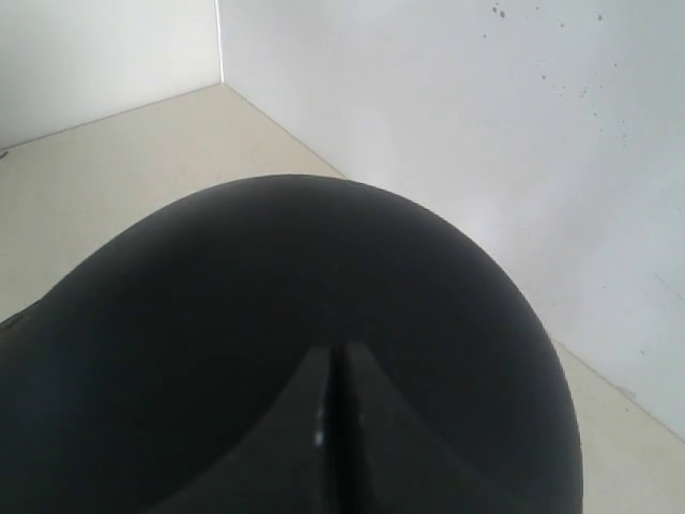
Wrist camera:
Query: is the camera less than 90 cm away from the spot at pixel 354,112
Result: Yes
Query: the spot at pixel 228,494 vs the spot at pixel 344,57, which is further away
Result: The spot at pixel 344,57
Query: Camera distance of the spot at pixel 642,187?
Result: About 47 cm
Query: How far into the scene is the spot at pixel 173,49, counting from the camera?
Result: About 85 cm
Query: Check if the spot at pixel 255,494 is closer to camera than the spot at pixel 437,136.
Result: Yes
